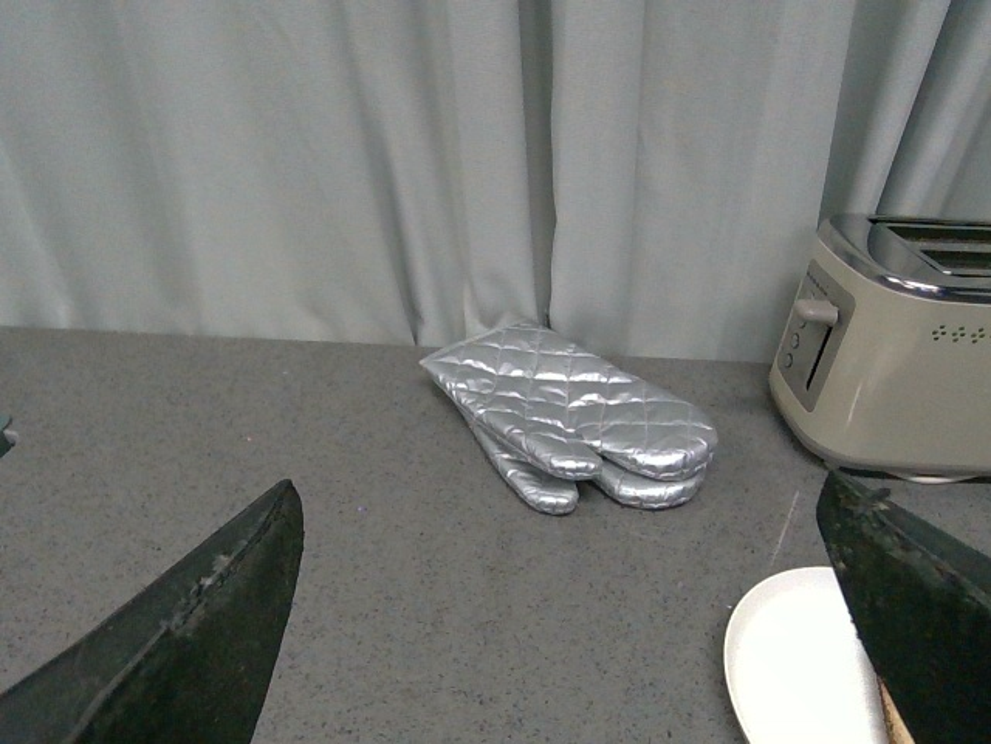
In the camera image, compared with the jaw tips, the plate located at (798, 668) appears lower.
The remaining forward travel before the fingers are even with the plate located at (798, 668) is 16 centimetres.
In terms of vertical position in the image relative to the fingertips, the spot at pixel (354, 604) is further down.
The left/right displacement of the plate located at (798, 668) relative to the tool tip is 18 centimetres right.
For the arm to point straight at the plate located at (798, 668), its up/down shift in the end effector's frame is 28 centimetres down.
